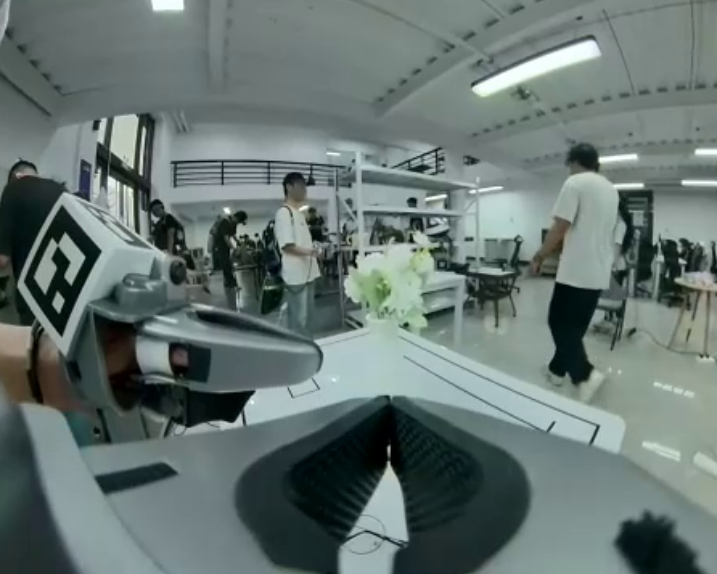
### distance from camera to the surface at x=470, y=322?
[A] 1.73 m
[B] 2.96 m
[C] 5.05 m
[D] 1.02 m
B

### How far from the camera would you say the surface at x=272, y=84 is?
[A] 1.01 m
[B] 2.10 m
B

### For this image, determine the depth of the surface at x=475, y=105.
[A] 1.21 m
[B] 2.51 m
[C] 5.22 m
B

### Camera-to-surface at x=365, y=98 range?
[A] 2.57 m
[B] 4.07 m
A

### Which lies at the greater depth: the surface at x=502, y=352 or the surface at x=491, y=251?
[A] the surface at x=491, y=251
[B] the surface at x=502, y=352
A

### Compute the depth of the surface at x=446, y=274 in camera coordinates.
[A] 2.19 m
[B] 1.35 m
A

